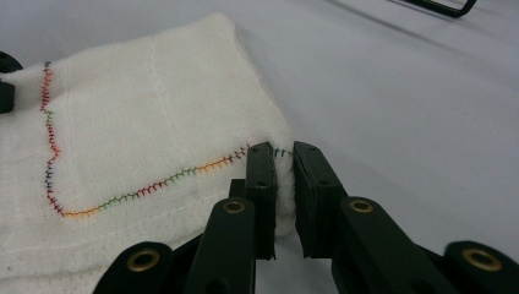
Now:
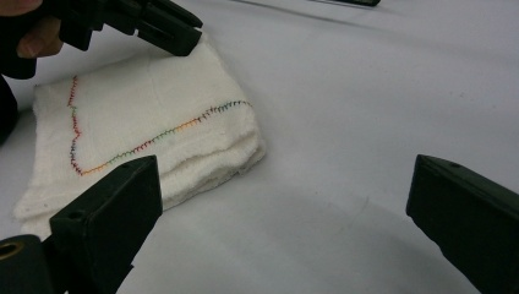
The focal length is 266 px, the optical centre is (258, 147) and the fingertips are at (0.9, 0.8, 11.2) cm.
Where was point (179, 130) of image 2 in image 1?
[202, 171]
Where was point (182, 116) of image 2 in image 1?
[207, 152]
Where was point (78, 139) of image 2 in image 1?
[57, 161]
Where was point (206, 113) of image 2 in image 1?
[240, 152]
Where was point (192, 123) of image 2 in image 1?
[221, 163]
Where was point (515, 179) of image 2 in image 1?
out of view
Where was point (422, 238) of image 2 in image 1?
out of view
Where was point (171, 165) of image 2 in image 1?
[195, 227]
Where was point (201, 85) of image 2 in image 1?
[232, 105]
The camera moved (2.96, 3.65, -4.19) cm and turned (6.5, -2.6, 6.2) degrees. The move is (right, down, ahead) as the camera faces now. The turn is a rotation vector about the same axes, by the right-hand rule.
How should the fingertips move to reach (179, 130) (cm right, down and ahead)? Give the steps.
Match in image 1: (202, 171)
Lens distortion: small
With the camera's turn undone = (202, 171) rotated by (-6.5, 2.6, -6.2) degrees = (218, 207)
Shift in y = 207 − 130 = 77 px
Pixels from centre = 207 − 147 = 60 px
Depth = (focal length × move down − pixels from centre × move ahead) / shift = (266 × 3.65 − 60 × (-4.19)) / 77 = (970.9 − (-251.4)) / 77 = 1222.3 / 77 = 15.9 cm
Right of the camera = (x − centre x) × depth / focal length = (179 − 258) × 15.9 / 266 = -4.7 cm
Down from the camera = (y − centre y) × depth / focal length = (130 − 147) × 15.9 / 266 = -1.0 cm
Offset = (right, down, depth) − fingertips = (-4.7, -1.0, 15.9) − (0.9, 0.8, 11.2) = (-5.6, -1.8, 4.7) cm
Between the fingers? no
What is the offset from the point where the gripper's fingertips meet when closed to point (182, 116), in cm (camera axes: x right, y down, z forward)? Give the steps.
Match in image 1: (207, 152)
Lens distortion: small
With the camera's turn undone = (207, 152) rotated by (-6.5, 2.6, -6.2) degrees = (221, 187)
Shift in y = 187 − 116 = 71 px
Pixels from centre = 187 − 147 = 40 px
Depth = (focal length × move down − pixels from centre × move ahead) / shift = (266 × 3.65 − 40 × (-4.19)) / 71 = (970.9 − (-167.6)) / 71 = 1138.5 / 71 = 16.0 cm
Right of the camera = (x − centre x) × depth / focal length = (182 − 258) × 16.0 / 266 = -4.6 cm
Down from the camera = (y − centre y) × depth / focal length = (116 − 147) × 16.0 / 266 = -1.9 cm
Offset = (right, down, depth) − fingertips = (-4.6, -1.9, 16.0) − (0.9, 0.8, 11.2) = (-5.5, -2.7, 4.8) cm
Between the fingers? no
